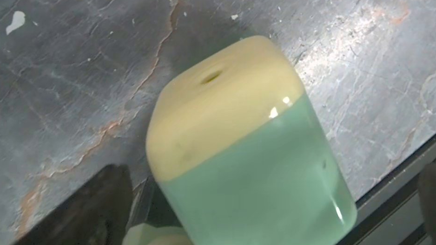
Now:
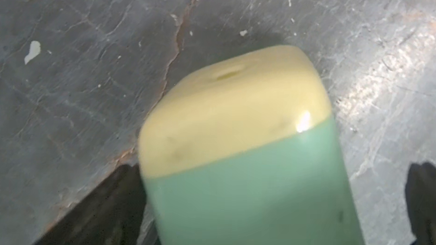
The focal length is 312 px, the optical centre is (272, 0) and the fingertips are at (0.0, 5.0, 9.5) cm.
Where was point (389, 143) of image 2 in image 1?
[350, 116]
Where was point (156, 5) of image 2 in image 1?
out of view
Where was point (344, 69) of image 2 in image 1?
[320, 54]
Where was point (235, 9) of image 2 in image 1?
out of view
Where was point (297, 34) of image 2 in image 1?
[282, 21]
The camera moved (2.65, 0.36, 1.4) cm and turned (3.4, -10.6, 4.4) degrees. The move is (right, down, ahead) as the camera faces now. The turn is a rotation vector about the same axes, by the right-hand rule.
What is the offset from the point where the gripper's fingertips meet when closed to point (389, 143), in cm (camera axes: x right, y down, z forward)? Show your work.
Match in image 1: (350, 116)
Lens distortion: small
With the camera's turn undone = (350, 116) rotated by (-3.4, 10.6, -4.4) degrees = (429, 137)
Shift in x = 429 - 389 = 40 px
Pixels from centre = 429 - 272 = 157 px
Depth = (focal length × move right - pixels from centre × move ahead) / shift = (312 × 2.65 - 157 × 1.4) / 40 = (826.8 - 219.8) / 40 = 607 / 40 = 15.2 cm
Right of the camera ≈ 5.7 cm
Down from the camera ≈ 6.5 cm
From the fingertips = (right, down, depth) - fingertips = (5.7, 6.5, 15.2) - (0.0, 5.0, 9.5) = (5.7, 1.5, 5.7) cm
Would closing now pinch that exact spot? no
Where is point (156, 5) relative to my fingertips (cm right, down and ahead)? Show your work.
Match in image 1: out of view, so can't triangulate
Estimated depth ≈ 15.6 cm
Right of the camera = (x - centre x) × depth / focal length = (156 - 272) × 15.6 / 312 = -5.8 cm
Down from the camera = (y - centre y) × depth / focal length = (5 - 0) × 15.6 / 312 = 0.2 cm
From the fingertips = (right, down, depth) - fingertips = (-5.8, 0.2, 15.6) - (0.0, 5.0, 9.5) = (-5.8, -4.8, 6.1) cm
Would closing now pinch that exact spot? no
